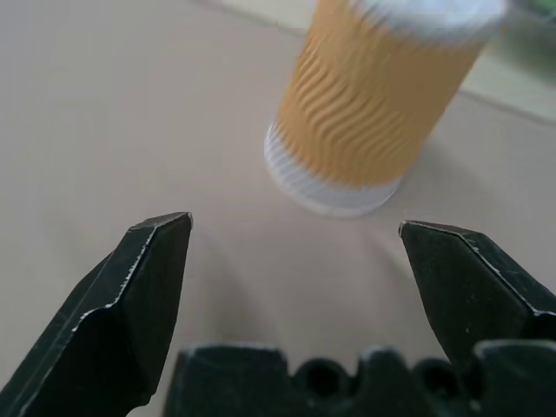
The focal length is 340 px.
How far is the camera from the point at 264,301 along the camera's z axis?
0.131 m

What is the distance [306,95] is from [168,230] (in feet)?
0.270

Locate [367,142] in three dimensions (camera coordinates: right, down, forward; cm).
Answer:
(3.7, -2.6, 13.6)

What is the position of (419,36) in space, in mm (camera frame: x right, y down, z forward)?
(44, -51, 101)

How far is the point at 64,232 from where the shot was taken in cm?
13.4

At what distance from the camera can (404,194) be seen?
0.181 meters

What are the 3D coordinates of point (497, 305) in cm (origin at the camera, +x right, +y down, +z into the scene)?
(4.3, 1.9, 6.5)

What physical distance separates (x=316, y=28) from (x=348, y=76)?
22mm

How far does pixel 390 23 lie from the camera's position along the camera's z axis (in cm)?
10.0

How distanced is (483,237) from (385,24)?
6.7cm

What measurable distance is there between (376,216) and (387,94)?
0.070 meters

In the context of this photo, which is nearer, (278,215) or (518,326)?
(518,326)

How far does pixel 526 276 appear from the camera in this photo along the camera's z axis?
0.213ft

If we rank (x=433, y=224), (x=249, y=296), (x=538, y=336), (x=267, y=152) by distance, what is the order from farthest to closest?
(x=267, y=152) → (x=249, y=296) → (x=433, y=224) → (x=538, y=336)

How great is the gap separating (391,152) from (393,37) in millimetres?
49

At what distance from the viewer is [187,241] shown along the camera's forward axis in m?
0.099

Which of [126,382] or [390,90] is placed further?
[390,90]

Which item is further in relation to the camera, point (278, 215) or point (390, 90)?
point (278, 215)

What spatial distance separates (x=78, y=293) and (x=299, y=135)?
0.357ft

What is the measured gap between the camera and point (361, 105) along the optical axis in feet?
0.405

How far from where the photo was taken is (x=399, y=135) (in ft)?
0.438

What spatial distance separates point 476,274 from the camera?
0.070 meters

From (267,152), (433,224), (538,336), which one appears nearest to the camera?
(538,336)
